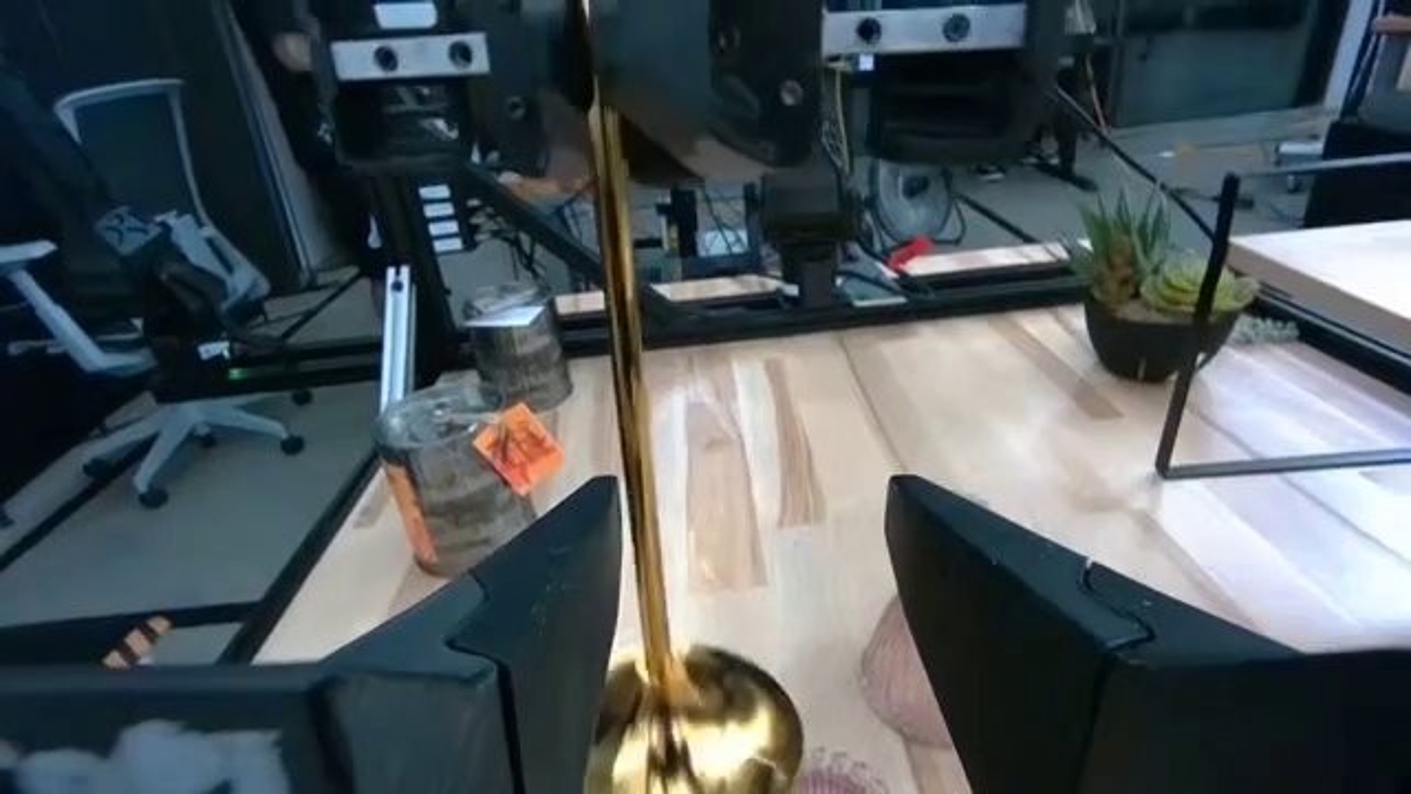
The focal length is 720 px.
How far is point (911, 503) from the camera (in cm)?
9.7
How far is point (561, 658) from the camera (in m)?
0.073
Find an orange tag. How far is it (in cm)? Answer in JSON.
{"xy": [516, 444], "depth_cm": 40.4}
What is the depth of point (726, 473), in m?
0.485
